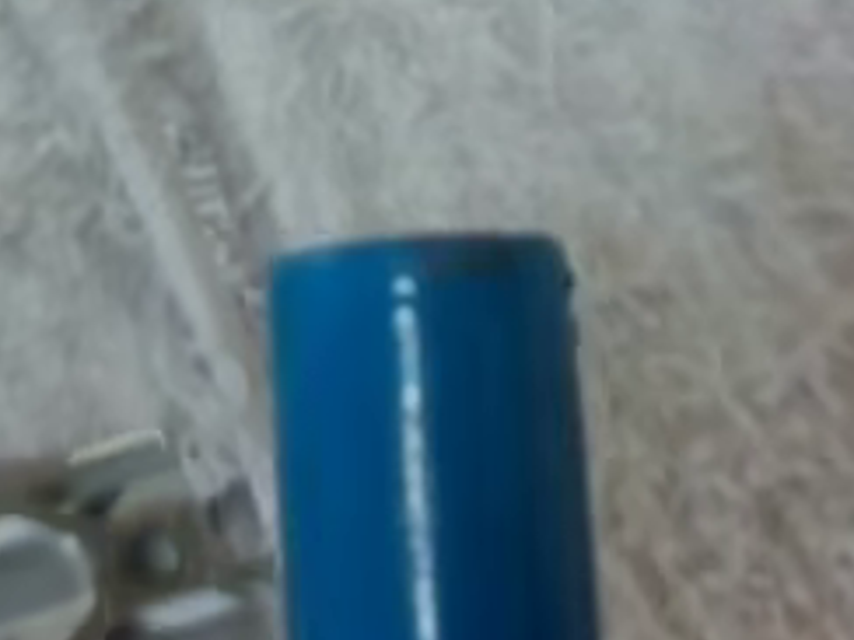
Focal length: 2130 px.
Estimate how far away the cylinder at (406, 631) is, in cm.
10.5
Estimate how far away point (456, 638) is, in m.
0.099
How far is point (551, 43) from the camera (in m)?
0.201
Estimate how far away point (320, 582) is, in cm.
10.2
